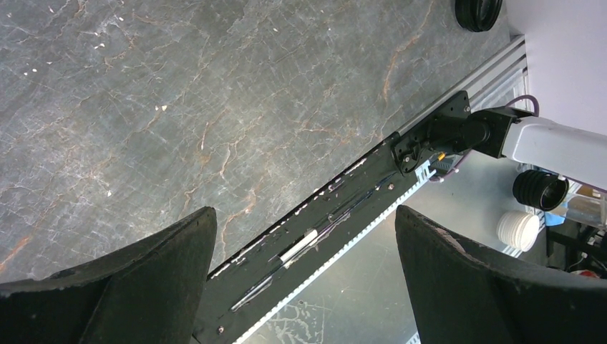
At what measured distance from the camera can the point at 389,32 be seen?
1.528 feet

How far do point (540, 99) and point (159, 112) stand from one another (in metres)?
0.780

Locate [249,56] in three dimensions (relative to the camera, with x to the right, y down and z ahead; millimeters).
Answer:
(-71, -141, 372)

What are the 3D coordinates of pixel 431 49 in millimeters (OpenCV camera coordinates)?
(207, -208, 519)

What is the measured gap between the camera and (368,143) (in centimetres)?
49.9

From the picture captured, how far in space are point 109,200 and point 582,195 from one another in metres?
1.000

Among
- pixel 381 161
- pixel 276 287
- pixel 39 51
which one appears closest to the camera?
pixel 39 51

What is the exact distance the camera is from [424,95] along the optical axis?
0.536 meters

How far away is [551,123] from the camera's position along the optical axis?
1.339 feet

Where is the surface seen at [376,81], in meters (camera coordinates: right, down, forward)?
(0.105, -0.141, 0.477)

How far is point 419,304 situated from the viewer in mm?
116

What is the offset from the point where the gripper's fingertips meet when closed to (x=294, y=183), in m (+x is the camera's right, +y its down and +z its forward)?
(-0.018, -0.004, 0.300)

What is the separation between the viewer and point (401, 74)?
49.9cm

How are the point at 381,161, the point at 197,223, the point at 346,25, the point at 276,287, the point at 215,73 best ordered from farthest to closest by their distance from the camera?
the point at 381,161
the point at 276,287
the point at 346,25
the point at 215,73
the point at 197,223

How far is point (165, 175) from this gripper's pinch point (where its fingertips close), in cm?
26.6

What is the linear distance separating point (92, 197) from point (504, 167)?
79.6cm

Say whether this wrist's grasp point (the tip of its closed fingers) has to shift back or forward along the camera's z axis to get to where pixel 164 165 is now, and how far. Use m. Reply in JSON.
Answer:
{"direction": "forward", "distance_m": 0.206}

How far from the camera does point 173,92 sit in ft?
1.119

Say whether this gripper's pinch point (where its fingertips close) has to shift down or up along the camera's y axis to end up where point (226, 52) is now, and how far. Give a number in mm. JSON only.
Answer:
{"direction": "up", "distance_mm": 158}

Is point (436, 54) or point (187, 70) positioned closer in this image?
point (187, 70)

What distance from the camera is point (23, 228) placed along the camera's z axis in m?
0.305

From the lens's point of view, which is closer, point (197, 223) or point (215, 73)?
point (197, 223)

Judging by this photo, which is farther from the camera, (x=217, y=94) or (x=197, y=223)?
(x=217, y=94)

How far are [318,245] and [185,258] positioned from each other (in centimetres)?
40.0

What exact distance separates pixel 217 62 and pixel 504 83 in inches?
23.42

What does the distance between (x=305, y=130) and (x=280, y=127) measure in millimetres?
38

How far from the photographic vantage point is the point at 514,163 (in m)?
0.742
